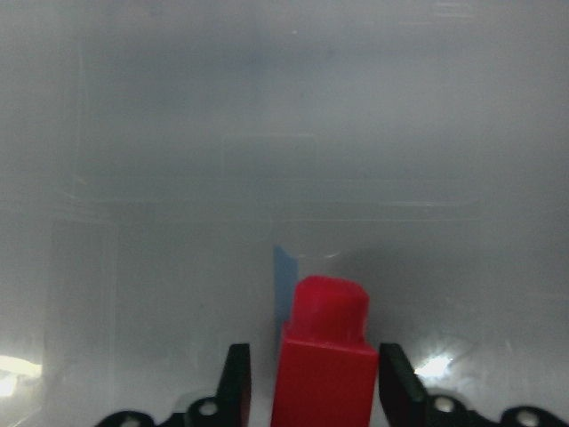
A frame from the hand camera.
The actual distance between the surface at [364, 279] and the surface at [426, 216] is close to 36 mm.
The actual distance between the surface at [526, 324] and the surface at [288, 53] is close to 148 mm.
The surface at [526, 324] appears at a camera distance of 167 mm.
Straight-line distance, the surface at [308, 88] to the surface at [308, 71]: 7 mm.
